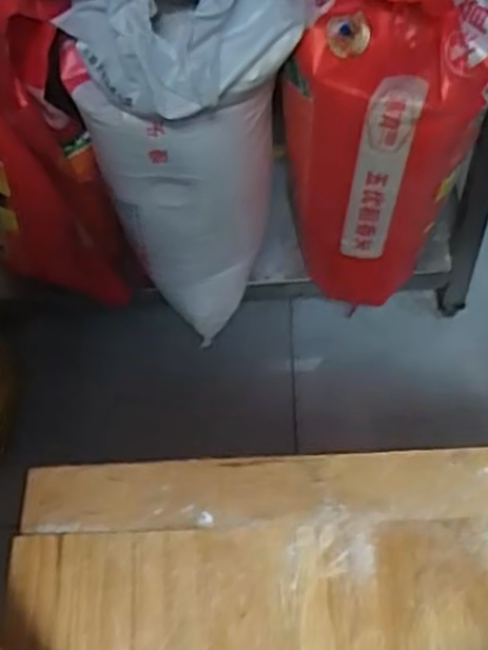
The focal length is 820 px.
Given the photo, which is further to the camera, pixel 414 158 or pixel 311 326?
pixel 311 326

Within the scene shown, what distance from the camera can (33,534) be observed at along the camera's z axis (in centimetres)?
42.9

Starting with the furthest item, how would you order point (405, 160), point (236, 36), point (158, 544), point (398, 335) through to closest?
point (398, 335) > point (405, 160) > point (236, 36) > point (158, 544)

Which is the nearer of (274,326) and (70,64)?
(70,64)

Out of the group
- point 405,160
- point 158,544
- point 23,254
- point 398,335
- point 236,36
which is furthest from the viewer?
point 398,335

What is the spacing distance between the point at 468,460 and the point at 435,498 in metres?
0.028

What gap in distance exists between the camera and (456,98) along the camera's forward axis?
988mm

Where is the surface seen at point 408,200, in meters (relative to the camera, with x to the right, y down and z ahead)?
(0.225, -0.171, 1.115)

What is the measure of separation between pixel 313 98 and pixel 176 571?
2.500 feet

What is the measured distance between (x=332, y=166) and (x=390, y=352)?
1.683 ft

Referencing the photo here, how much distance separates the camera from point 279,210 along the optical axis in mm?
1375

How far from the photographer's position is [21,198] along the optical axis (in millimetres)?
1111

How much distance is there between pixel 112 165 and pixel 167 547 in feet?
2.437

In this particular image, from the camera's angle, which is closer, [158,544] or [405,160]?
[158,544]

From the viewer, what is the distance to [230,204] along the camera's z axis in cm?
111.2

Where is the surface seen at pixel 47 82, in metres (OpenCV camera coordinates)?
(-0.237, -0.294, 1.005)

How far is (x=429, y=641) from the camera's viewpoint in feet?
1.282

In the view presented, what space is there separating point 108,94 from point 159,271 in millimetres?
308

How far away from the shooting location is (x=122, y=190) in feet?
3.641

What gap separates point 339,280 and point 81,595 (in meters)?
0.926

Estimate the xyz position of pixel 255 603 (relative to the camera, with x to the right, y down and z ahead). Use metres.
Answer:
(0.006, 0.136, 0.403)

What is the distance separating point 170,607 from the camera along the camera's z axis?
40.4cm

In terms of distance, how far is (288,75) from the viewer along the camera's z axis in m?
1.045
